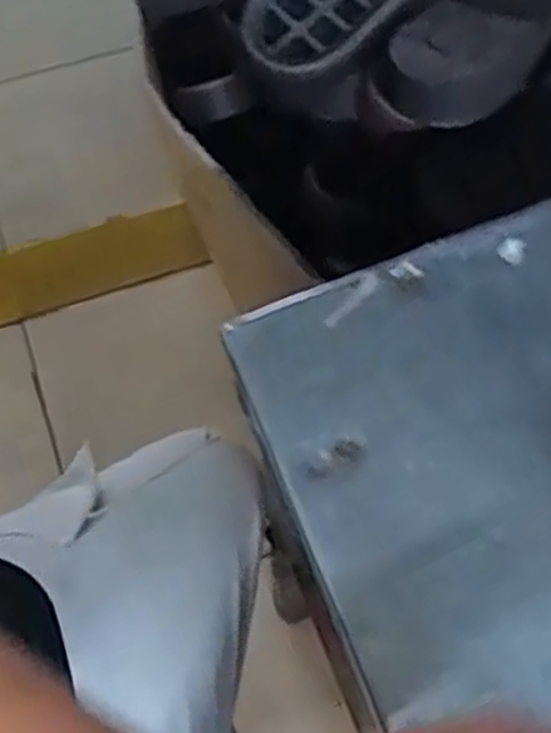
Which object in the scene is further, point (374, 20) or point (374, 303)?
point (374, 20)

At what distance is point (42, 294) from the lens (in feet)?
3.726

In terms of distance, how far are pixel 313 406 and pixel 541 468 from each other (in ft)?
0.301

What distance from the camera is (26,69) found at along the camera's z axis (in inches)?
49.68

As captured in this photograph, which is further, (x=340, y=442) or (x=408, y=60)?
(x=408, y=60)

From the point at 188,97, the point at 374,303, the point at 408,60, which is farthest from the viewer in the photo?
the point at 188,97

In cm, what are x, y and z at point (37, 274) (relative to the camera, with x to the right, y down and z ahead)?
(-31.8, -12.4, 114.8)

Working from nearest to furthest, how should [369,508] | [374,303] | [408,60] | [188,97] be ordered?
[369,508] < [374,303] < [408,60] < [188,97]

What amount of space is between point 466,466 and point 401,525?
3.5 centimetres

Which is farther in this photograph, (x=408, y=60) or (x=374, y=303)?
(x=408, y=60)

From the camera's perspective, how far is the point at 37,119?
128.7 cm

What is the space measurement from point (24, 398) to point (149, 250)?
0.254 metres

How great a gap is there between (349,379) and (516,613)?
0.352 ft

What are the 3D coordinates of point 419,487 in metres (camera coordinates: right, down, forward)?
(0.055, 0.046, 0.321)

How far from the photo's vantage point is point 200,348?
1.136 meters

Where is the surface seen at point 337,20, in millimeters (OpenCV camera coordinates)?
(39, -219, 528)

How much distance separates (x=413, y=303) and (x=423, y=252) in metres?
0.026

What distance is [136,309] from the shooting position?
1.134 metres

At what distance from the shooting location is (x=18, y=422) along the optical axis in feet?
3.713

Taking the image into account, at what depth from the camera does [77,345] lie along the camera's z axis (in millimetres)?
1131

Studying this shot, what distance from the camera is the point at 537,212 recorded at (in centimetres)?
36.8

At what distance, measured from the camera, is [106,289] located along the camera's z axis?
1.137 metres

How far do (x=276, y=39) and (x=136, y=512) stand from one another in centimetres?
31.2
